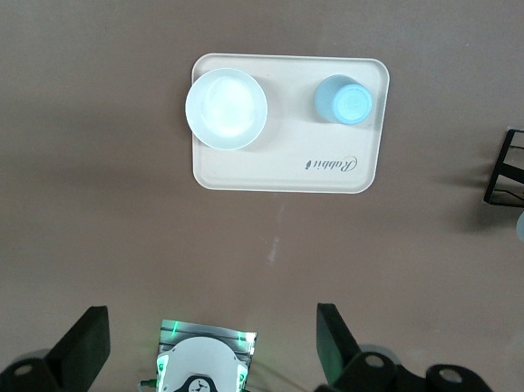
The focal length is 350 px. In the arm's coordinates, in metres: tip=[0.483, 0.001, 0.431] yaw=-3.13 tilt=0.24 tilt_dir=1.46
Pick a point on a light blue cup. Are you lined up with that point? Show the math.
Light blue cup: pixel (344, 101)
Going straight down, the gripper lands at: (236, 132)
Offset right in the image ≈ 0.149 m
Offset up in the image ≈ 0.052 m
Image right, in the arm's axes = (cos(yaw), sin(yaw)) = (cos(-3.13), sin(-3.13)) = (-1.000, -0.012)
Image up, in the arm's axes = (-sin(yaw), cos(yaw)) = (0.012, -1.000)
Move = offset right * image right + offset up * image up = 0.149 * (-1.000, -0.012) + 0.052 * (0.012, -1.000) = (-0.148, -0.054) m
New position = tip + move = (0.483, 0.001) + (-0.148, -0.054) = (0.335, -0.053) m
Length of the move = sqrt((-0.148)^2 + (-0.054)^2) = 0.158 m
Lined up (within 0.02 m)? 0.158 >= 0.02, so no
